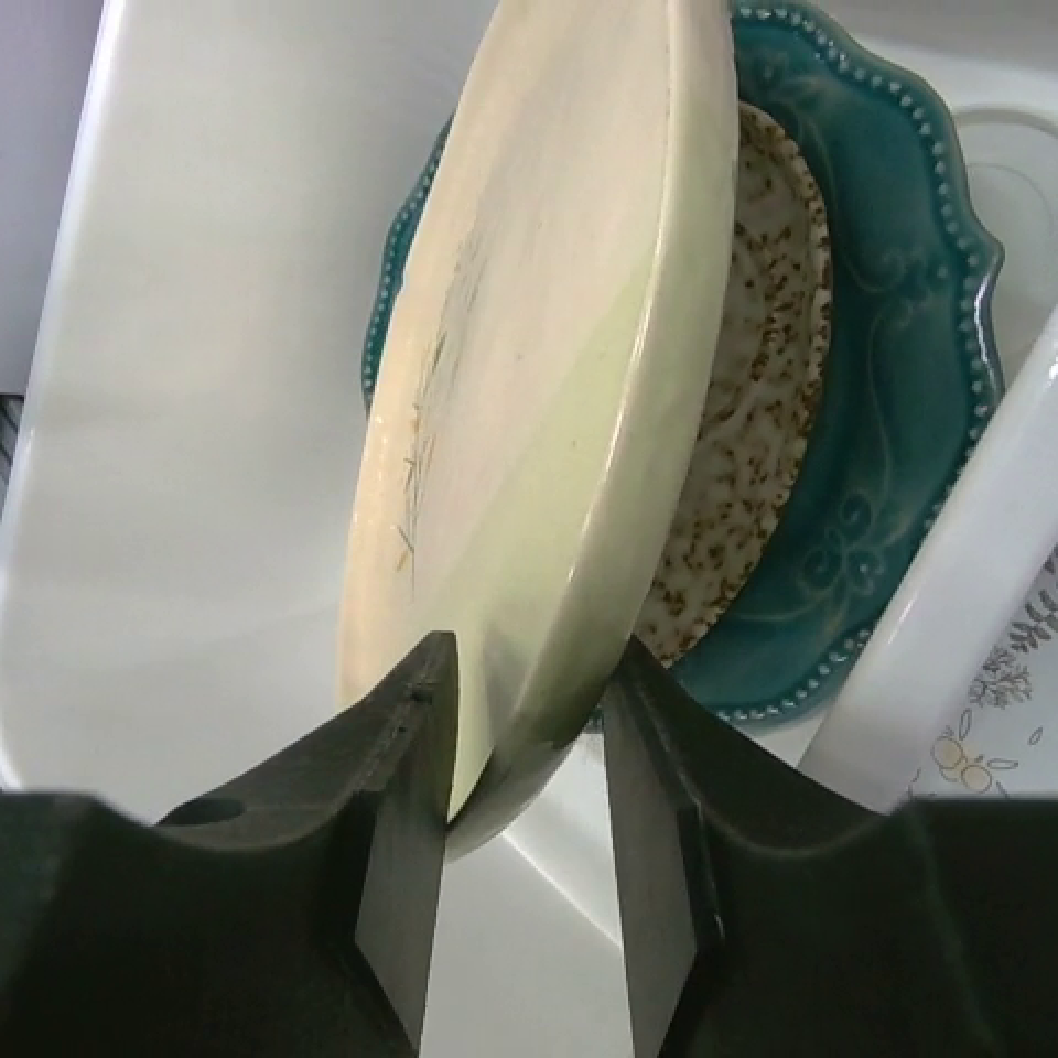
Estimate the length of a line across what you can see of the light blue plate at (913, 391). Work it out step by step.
Physical span ~ 14.8 cm
Opposite edges: (822, 700), (881, 61)
Span in the image = sqrt((881 - 822)**2 + (700 - 61)**2) = 642 px
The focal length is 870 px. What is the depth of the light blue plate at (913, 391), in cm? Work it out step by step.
Depth = focal length * physical span / span in the image = 870 * 14.8 / 642 = 20.1 cm
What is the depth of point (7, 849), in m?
0.03
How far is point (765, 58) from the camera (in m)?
0.21
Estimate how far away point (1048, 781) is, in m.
0.24
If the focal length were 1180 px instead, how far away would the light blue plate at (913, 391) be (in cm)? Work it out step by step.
Depth = focal length * physical span / span in the image = 1180 * 14.8 / 642 = 27.2 cm
